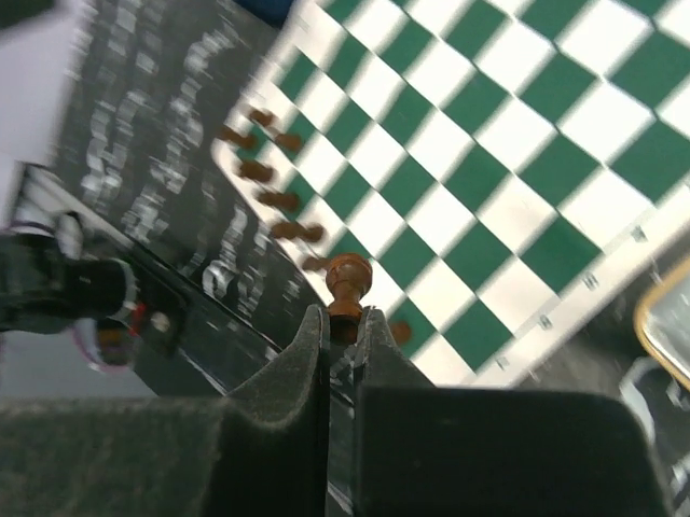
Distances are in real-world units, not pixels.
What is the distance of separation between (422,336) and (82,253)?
1.500 feet

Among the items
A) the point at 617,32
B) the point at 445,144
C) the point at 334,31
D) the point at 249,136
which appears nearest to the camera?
the point at 617,32

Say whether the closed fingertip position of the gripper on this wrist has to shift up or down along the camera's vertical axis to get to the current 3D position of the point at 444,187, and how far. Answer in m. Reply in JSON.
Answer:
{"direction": "up", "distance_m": 0.068}

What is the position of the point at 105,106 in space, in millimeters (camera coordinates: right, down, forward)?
(-287, -183, 579)

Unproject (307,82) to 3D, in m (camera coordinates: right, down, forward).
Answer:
(-0.030, -0.147, 0.395)

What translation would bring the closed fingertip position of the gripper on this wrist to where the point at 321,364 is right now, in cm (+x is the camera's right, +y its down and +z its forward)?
(-0.6, 0.3, -5.0)

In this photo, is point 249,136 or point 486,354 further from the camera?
point 249,136

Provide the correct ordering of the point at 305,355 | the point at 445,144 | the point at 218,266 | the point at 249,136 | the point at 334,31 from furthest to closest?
1. the point at 218,266
2. the point at 249,136
3. the point at 334,31
4. the point at 445,144
5. the point at 305,355

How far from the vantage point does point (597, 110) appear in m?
0.267

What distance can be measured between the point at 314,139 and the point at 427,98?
4.04 inches

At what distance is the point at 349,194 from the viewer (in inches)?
14.40

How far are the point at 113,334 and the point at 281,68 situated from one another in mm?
355

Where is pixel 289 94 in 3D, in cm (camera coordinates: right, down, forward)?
(-4.7, -14.1, 40.6)

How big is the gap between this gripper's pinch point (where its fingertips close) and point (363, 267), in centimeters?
2.1

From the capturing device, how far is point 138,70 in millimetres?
540

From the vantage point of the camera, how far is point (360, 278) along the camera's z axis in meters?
0.160

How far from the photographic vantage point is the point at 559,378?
273mm

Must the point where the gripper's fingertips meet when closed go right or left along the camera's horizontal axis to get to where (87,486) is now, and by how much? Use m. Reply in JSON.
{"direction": "left", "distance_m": 0.018}

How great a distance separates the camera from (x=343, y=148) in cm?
37.1

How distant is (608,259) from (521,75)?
0.128 metres

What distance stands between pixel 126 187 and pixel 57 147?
0.589 feet

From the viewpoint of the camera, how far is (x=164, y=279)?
0.498 m

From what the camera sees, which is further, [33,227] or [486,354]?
[33,227]

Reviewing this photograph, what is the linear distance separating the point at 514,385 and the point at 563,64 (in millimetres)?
202

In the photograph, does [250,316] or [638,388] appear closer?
[638,388]

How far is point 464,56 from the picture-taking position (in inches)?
12.45

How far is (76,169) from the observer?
611 mm
